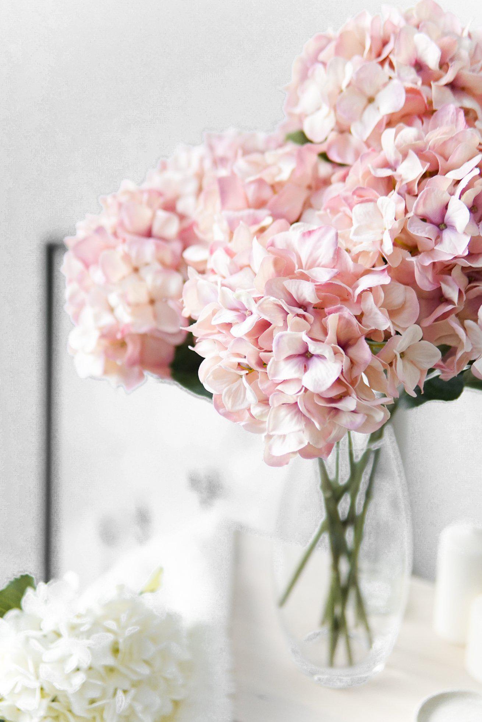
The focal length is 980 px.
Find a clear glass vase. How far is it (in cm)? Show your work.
Pixel: (344, 559)
Opposite edges: (334, 685), (355, 434)
Size in the image = sqrt((355 - 334)^2 + (685 - 434)^2) = 252 px
Actual size: about 22.6 cm
Distance from the camera = focal length * actual size / size in the image = 980 * 22.6 / 252 = 87.9 cm
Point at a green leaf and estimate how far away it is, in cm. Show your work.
Pixel: (188, 369)
Opposite edges: (181, 344), (196, 395)
Size in the image = sqrt((196 - 181)^2 + (395 - 344)^2) = 53 px
Actual size: about 4.4 cm
Distance from the camera = focal length * actual size / size in the image = 980 * 4.4 / 53 = 81.4 cm
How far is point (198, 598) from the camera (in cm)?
99.2
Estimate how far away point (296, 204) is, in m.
0.771
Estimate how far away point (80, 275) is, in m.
0.817
